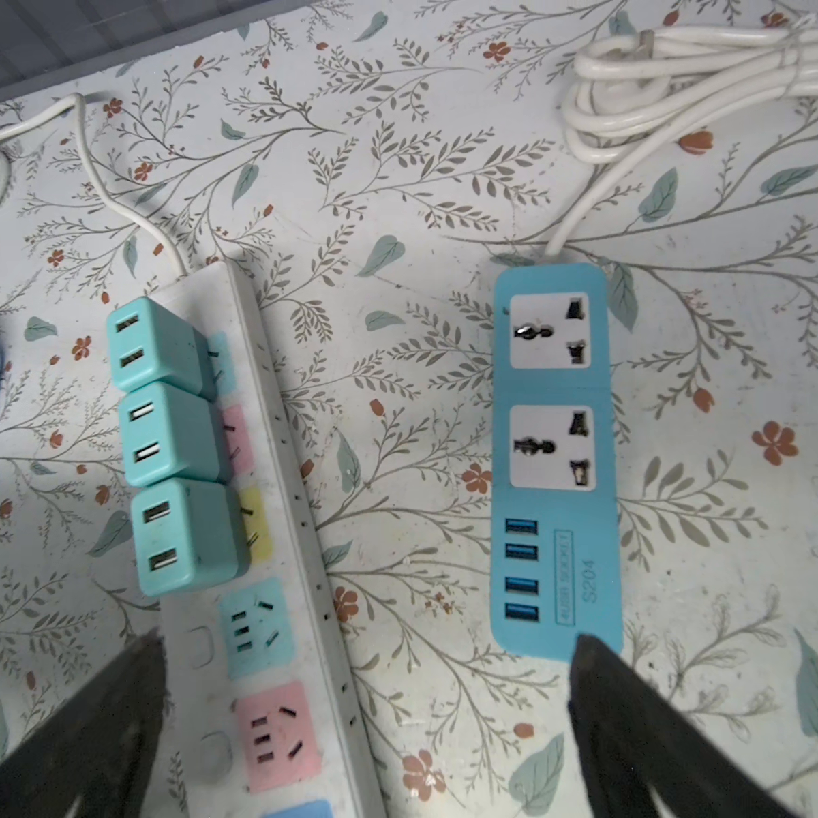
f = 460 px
To close the horizontal gap between the teal plug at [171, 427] and the gripper by moving only the gripper, should it be shifted right or left?
Answer:
Left.
Suppose a haze effect is added that grows stronger toward the bottom of the picture; which of the white power strip or the teal socket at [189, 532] looks hazier?
Answer:
The white power strip.
From the viewpoint of someone looking back toward the camera, is the teal socket on their left or right?
Answer:
Right.
After a top-bottom mirror of this image, would the white power strip sit in the right or left half?
Answer:
Left.
